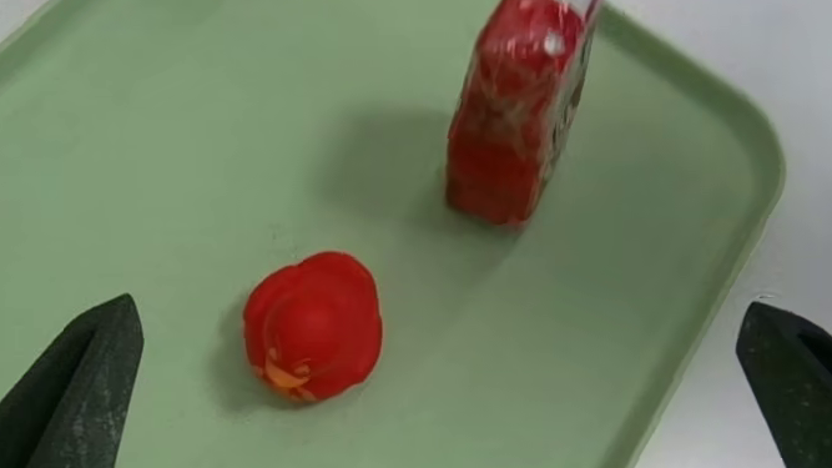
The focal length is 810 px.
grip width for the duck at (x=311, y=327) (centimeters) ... 4.5
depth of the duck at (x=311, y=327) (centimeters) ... 24.1
